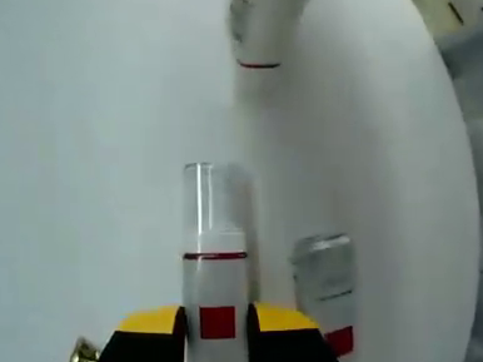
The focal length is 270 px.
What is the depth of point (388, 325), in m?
0.129
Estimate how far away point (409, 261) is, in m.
0.135
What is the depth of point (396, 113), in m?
0.149
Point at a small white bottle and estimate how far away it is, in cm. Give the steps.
Pixel: (214, 254)
Endpoints: (182, 286), (246, 285)
Apparent span = sqrt((246 - 182)^2 + (286 - 285)^2) = 64 px
Real span ≈ 2.7 cm
Depth = focal length * real span / apparent span = 270 * 2.7 / 64 = 11.4 cm
